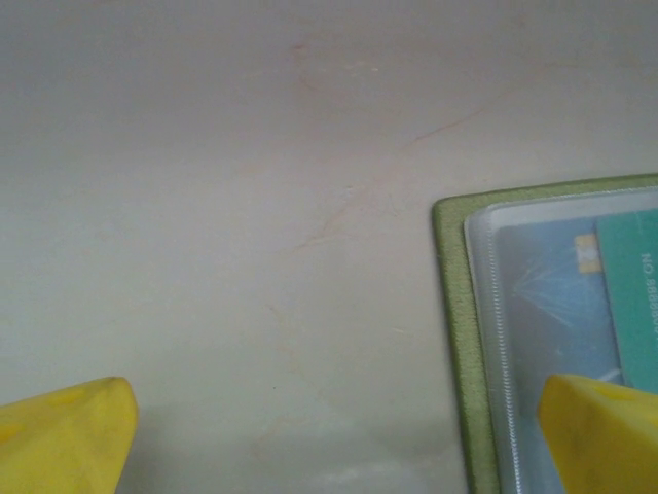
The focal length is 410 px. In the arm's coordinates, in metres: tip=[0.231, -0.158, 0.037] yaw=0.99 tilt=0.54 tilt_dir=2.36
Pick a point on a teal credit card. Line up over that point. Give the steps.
Teal credit card: pixel (627, 236)
Where the gripper would land: (327, 373)
Gap right in the picture ≈ 0.085 m
Gap up in the picture ≈ 0.038 m
Picture right, in the arm's axes = (cos(yaw), sin(yaw)) = (cos(0.99), sin(0.99)) = (0.549, 0.836)
Picture up, in the arm's axes = (-sin(yaw), cos(yaw)) = (-0.836, 0.549)
Move = gap right × picture right + gap up × picture up = 0.085 × (0.549, 0.836) + 0.038 × (-0.836, 0.549) = (0.015, 0.092) m
Target = tip + move = (0.231, -0.158) + (0.015, 0.092) = (0.246, -0.066) m
Length of the move = √(0.015² + 0.092²) = 0.093 m
Already lined up (within 0.02 m)? 0.093 ≥ 0.02, so no
